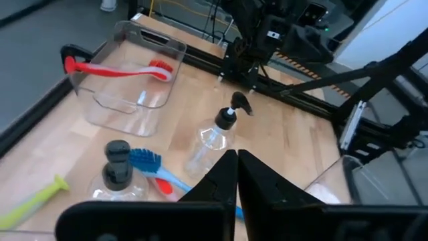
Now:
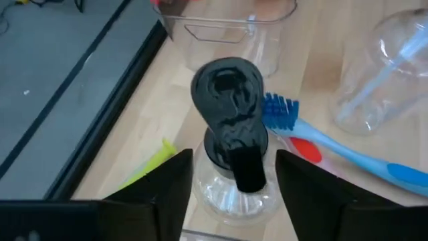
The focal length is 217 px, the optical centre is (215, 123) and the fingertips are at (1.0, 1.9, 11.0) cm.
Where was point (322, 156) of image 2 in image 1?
[172, 190]
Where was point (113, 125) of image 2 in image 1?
out of view
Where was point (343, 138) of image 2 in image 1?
[189, 181]
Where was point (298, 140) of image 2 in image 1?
[159, 180]
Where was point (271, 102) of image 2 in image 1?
[145, 154]
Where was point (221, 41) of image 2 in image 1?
[116, 110]
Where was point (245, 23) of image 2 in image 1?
[135, 104]
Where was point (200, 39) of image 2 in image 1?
[102, 105]
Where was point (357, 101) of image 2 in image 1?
[195, 159]
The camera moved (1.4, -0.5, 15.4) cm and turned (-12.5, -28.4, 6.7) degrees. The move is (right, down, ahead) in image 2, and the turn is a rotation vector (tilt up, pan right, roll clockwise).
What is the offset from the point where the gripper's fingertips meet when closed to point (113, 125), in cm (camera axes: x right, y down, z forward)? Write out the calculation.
Same point in image 1: out of view, so can't triangulate
Depth ≈ 31.7 cm
Right of the camera ≈ -15.1 cm
Down from the camera ≈ 0.4 cm
From the fingertips = (right, down, depth) − fingertips = (-15.1, 0.4, 31.7) − (1.0, 1.9, 11.0) = (-16.1, -1.5, 20.7) cm
Between the fingers? no
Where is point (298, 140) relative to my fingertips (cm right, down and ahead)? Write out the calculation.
Same point in image 1: (159, 180)
Lens distortion: small
Without the rotation = (159, 180) rotated by (12.5, 28.4, -6.7) degrees = (273, 130)
Disparity in x = 273 − 298 = -25 px
Pixels from centre = 273 − 215 = 58 px
Depth = (focal length × move right − pixels from centre × move ahead) ÷ disparity = (217 × 1.4 − 58 × 15.4) ÷ (-25) = (303.8 − 893.2) ÷ (-25) = -589.4 ÷ (-25) = 23.6 cm
Right of the camera ≈ 9.0 cm
Down from the camera ≈ 2.0 cm
From the fingertips = (right, down, depth) − fingertips = (9.0, 2.0, 23.6) − (1.0, 1.9, 11.0) = (8.0, 0.1, 12.6) cm
Between the fingers? no
